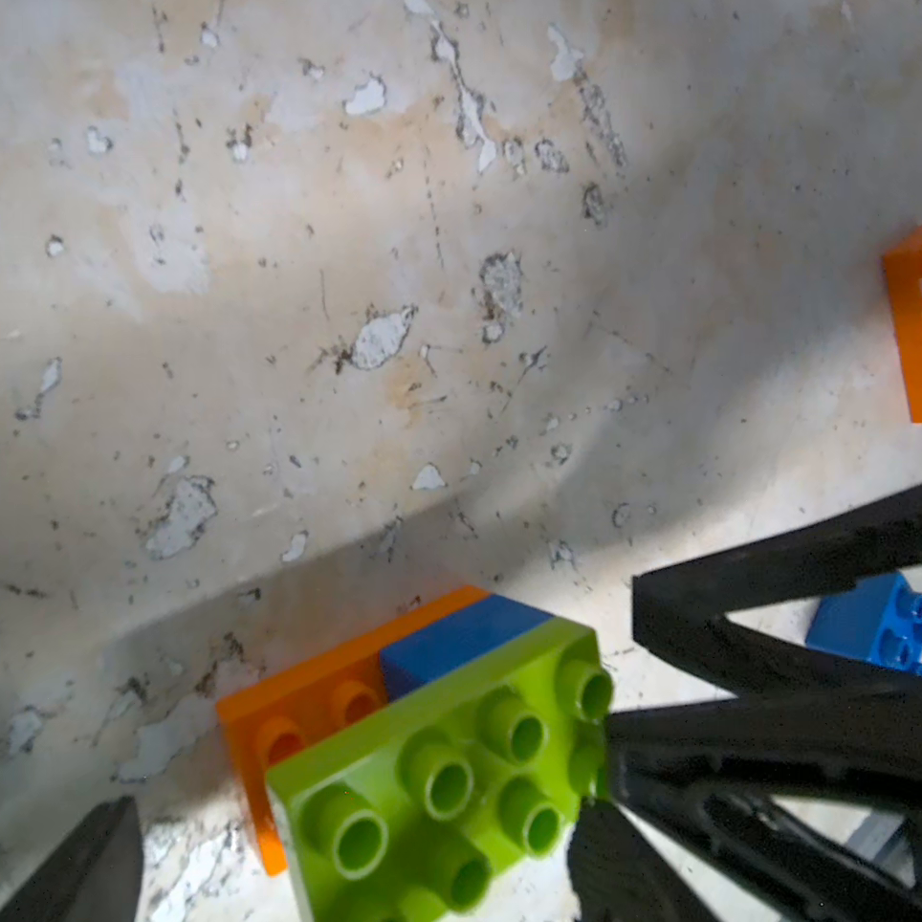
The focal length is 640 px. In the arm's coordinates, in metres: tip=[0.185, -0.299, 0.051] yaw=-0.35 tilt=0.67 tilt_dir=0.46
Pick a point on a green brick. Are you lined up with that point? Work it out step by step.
Green brick: pixel (444, 787)
Where the gripper would land if lowered vertically: (366, 833)
Offset right in the picture ≈ 0.015 m
Offset up in the picture ≈ 0.003 m
Picture right, in the arm's axes = (cos(yaw), sin(yaw)) = (cos(-0.35), sin(-0.35)) = (0.939, -0.343)
Picture up, in the arm's axes = (-sin(yaw), cos(yaw)) = (0.343, 0.939)
Move = offset right × picture right + offset up × picture up = 0.015 × (0.939, -0.343) + 0.003 × (0.343, 0.939) = (0.015, -0.002) m
Goal = tip + move = (0.185, -0.299) + (0.015, -0.002) = (0.200, -0.301) m
Length of the move = √(0.015² + (-0.002)²) = 0.015 m
Lined up (within 0.02 m)? 0.015 < 0.02, so yes
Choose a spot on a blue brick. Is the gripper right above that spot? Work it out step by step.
Blue brick: pixel (495, 620)
Where the gripper would land if lowered vertically: (366, 833)
Offset right in the picture ≈ 0.039 m
Offset up in the picture ≈ 0.023 m
Picture right, in the arm's axes = (cos(yaw), sin(yaw)) = (cos(-0.35), sin(-0.35)) = (0.939, -0.343)
Picture up, in the arm's axes = (-sin(yaw), cos(yaw)) = (0.343, 0.939)
Move = offset right × picture right + offset up × picture up = 0.039 × (0.939, -0.343) + 0.023 × (0.343, 0.939) = (0.045, 0.008) m
Goal = tip + move = (0.185, -0.299) + (0.045, 0.008) = (0.230, -0.291) m
Length of the move = √(0.045² + 0.008²) = 0.046 m
Lined up (within 0.02 m)? 0.046 ≥ 0.02, so no
